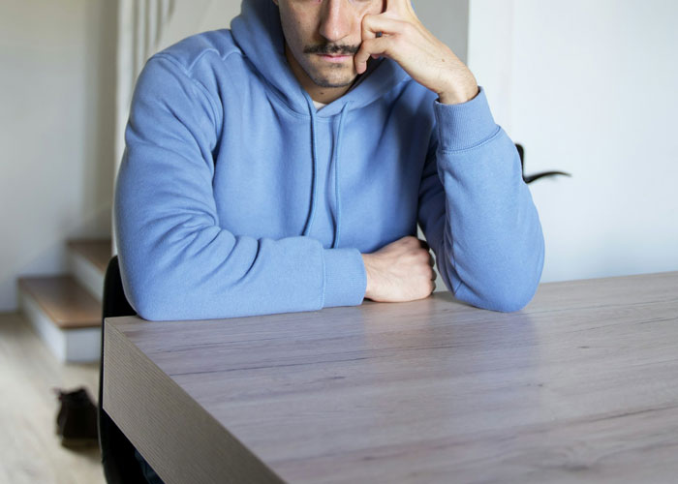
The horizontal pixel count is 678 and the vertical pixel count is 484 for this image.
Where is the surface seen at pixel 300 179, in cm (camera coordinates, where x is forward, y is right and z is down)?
(128, -6, -10)

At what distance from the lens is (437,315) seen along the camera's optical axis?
1.07 metres

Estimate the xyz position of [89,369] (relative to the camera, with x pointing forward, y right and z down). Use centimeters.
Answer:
(312, -101, 52)

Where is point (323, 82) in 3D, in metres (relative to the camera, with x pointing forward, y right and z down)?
(1.24, -0.03, -0.26)

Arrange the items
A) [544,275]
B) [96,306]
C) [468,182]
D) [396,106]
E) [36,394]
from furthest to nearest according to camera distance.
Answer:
[96,306], [36,394], [544,275], [396,106], [468,182]

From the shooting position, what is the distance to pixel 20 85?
392cm

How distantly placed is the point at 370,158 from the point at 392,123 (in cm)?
7

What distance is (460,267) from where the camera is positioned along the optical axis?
1177mm

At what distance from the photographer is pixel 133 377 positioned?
0.84 metres

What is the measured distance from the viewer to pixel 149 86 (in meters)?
1.19

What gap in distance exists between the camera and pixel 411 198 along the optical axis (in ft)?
4.47

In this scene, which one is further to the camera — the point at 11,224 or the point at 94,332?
the point at 11,224

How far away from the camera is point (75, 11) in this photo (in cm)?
401

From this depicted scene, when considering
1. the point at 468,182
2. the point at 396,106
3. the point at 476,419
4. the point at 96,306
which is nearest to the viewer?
the point at 476,419

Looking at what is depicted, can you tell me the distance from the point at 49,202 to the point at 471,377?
372 cm

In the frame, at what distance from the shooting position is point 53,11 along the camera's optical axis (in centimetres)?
395

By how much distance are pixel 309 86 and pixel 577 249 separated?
3.54ft

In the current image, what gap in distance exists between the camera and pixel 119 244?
3.51 ft

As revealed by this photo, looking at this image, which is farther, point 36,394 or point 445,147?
point 36,394

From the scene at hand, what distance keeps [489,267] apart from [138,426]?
575mm

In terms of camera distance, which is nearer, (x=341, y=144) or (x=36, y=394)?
(x=341, y=144)

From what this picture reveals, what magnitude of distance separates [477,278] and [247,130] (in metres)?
0.44

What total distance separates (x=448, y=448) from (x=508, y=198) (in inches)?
25.6
